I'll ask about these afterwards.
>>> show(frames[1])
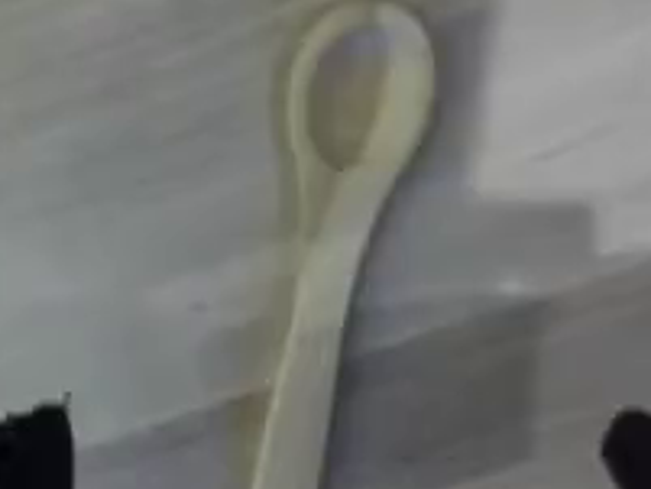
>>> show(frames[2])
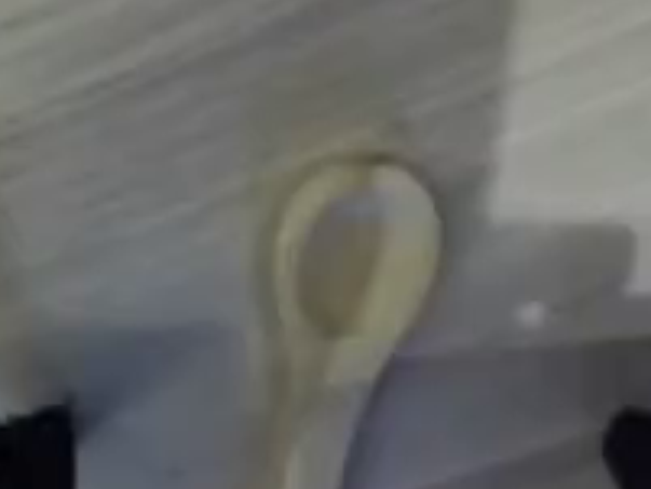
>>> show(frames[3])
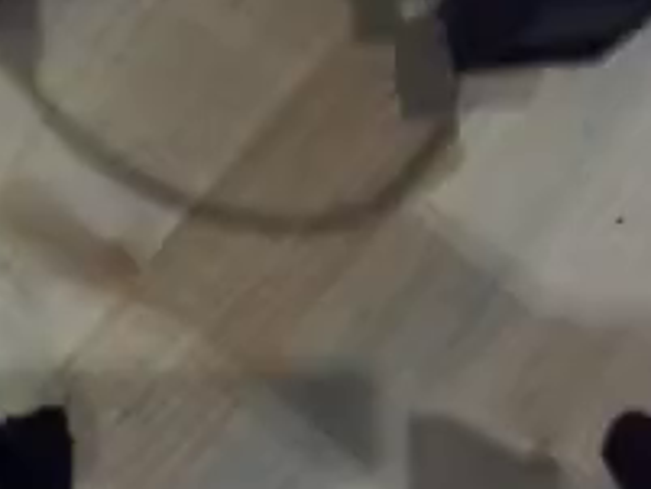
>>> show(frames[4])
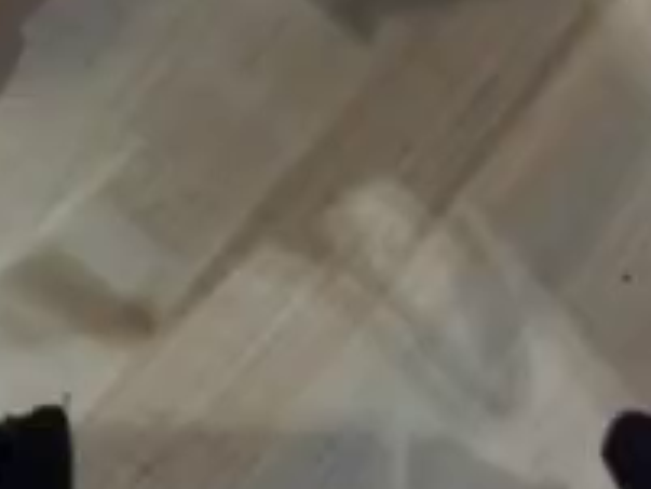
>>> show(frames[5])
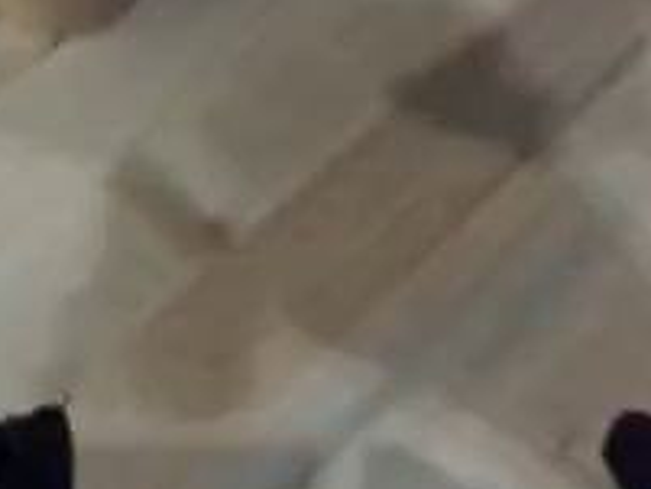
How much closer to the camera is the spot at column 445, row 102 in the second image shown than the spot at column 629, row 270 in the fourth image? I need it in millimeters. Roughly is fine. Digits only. 192
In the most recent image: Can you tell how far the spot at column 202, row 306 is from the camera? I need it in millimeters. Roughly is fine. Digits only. 379
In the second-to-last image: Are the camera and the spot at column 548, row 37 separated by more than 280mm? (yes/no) Yes
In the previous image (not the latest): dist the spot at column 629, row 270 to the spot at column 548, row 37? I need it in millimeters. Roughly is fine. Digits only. 77
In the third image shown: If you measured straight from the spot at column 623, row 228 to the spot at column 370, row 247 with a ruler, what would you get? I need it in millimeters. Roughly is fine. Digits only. 75
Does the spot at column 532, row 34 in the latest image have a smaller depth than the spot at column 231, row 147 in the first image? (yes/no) No
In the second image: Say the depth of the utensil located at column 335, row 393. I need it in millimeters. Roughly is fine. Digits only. 206
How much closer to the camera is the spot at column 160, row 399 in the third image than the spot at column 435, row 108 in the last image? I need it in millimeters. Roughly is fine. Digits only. 94
